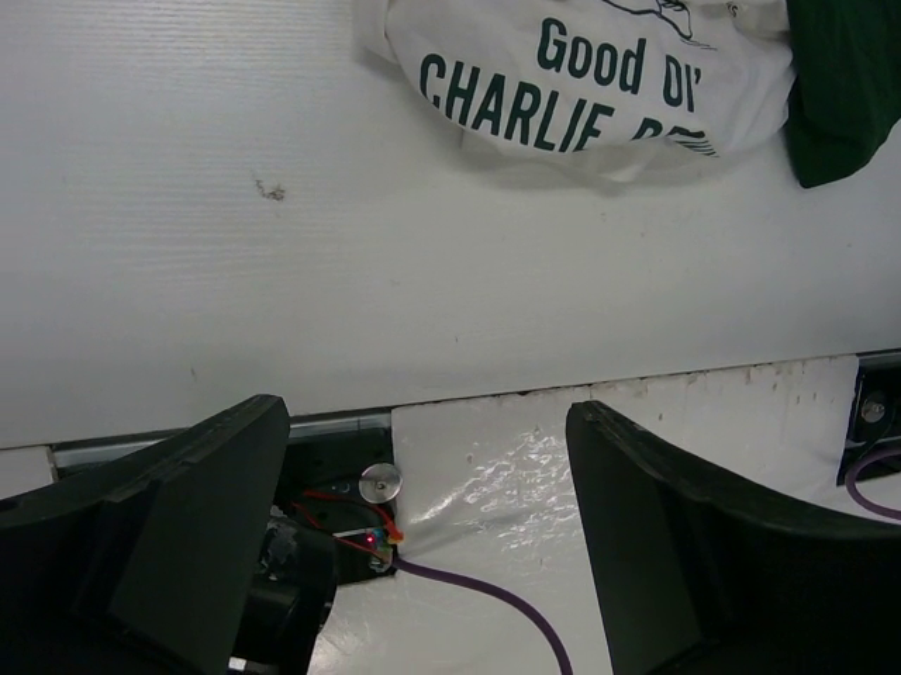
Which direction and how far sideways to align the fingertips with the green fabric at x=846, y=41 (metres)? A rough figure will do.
Measured left/right from the fingertips, the green fabric at x=846, y=41 sits 0.25 metres right.
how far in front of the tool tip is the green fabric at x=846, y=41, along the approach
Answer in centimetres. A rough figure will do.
The axial distance from the jaws to the green fabric at x=846, y=41 is 28 centimetres.
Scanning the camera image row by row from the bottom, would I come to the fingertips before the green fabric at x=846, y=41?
Yes.
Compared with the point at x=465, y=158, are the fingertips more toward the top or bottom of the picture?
The fingertips are nearer the bottom of the picture than the point at x=465, y=158.
